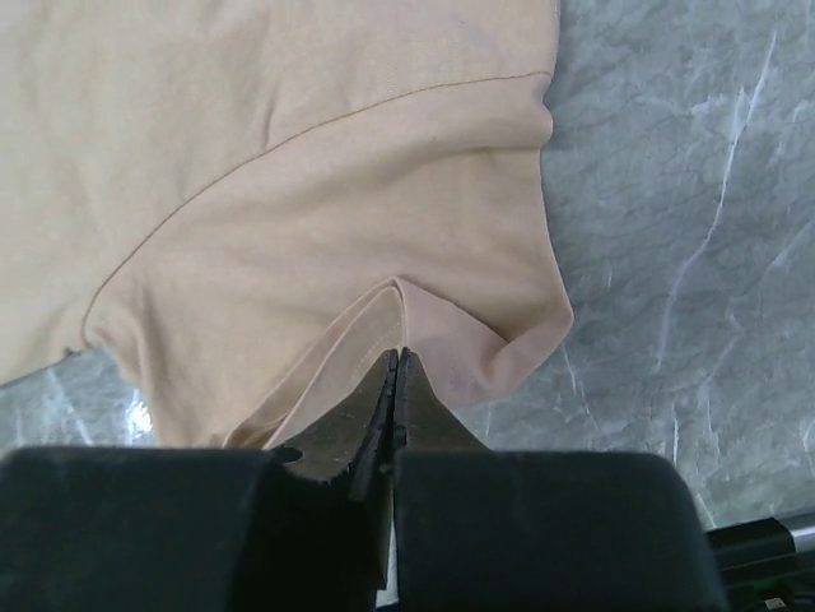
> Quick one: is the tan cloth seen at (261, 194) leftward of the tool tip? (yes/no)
yes
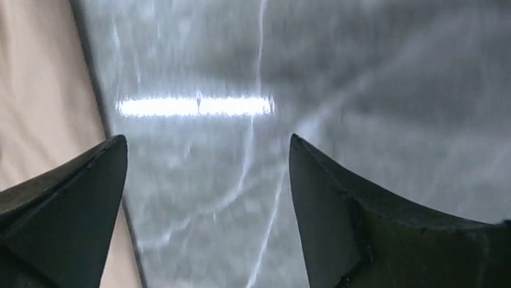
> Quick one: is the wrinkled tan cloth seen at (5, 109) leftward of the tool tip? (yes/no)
yes
